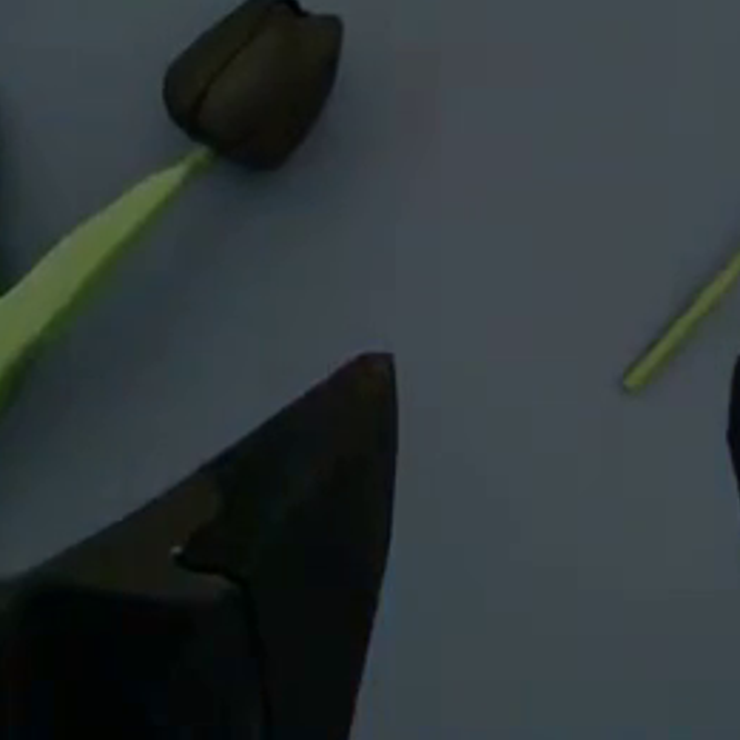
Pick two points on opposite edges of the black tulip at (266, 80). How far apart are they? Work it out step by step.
True size ≈ 3.5 cm
Edge pixels: (190, 42), (323, 108)
Size in the image = √((323 − 190)² + (108 − 42)²) = 148 px
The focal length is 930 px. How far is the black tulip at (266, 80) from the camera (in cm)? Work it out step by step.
Distance from the camera = focal length × true size / size in the image = 930 × 3.5 / 148 = 22.0 cm
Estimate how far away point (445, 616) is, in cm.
23.0
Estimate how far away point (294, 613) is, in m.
0.068
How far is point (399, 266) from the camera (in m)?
0.247
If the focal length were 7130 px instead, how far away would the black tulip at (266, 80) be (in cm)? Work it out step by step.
Distance from the camera = focal length × true size / size in the image = 7130 × 3.5 / 148 = 168.6 cm
